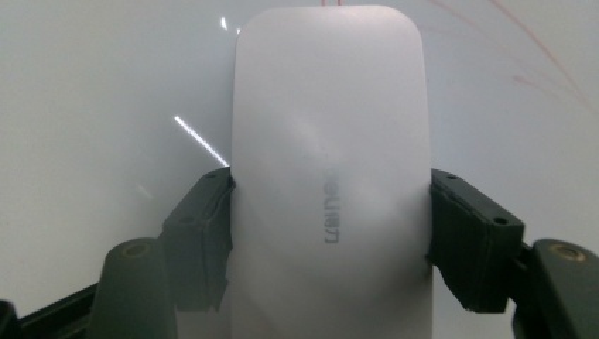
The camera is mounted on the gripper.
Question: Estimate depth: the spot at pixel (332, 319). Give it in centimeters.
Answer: It's roughly 8.8 cm from the lens.

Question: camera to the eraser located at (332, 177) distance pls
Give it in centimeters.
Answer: Around 8.9 cm.

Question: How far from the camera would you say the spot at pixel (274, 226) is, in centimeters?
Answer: Estimated at 9.0 cm.

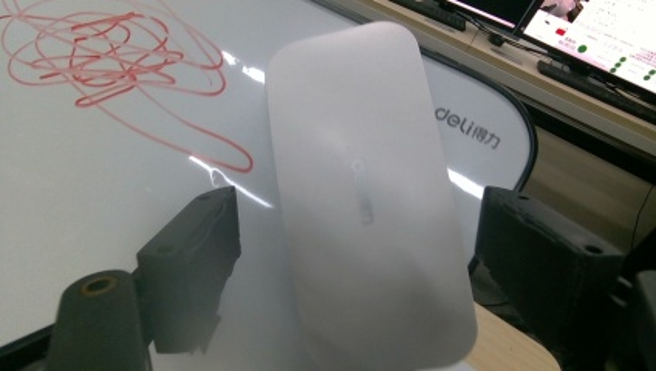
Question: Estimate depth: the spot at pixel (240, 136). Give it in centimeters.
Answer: It's roughly 16.2 cm from the lens.

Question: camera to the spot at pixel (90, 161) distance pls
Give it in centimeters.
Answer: Around 17.2 cm.

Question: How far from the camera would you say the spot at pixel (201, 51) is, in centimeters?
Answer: Estimated at 17.0 cm.

